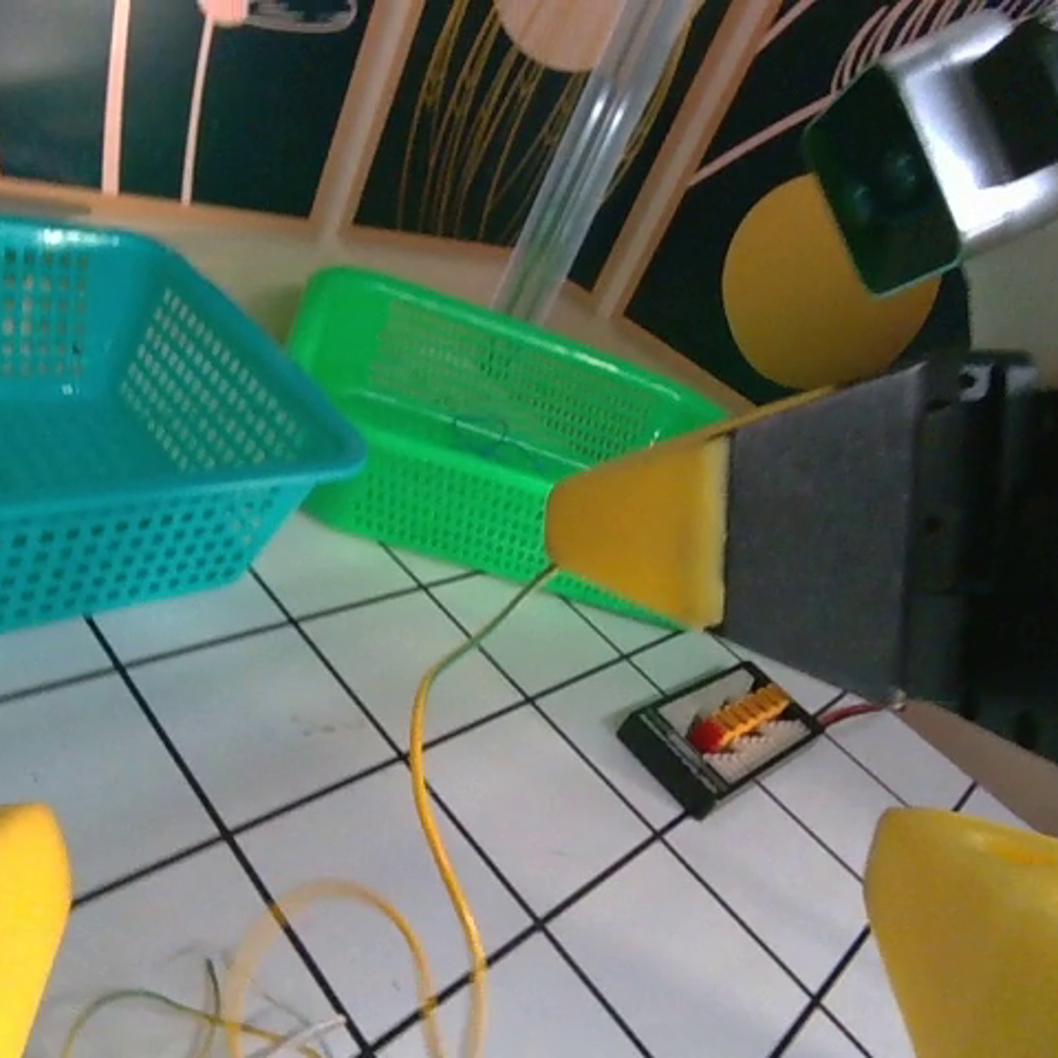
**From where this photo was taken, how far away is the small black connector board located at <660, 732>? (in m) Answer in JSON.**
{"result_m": 0.491}

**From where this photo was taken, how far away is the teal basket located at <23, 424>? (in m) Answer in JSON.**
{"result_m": 0.519}

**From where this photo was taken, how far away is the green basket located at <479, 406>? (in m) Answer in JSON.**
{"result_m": 0.738}

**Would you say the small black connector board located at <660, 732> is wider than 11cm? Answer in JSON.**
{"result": false}

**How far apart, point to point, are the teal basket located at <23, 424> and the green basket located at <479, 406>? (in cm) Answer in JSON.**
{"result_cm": 35.7}

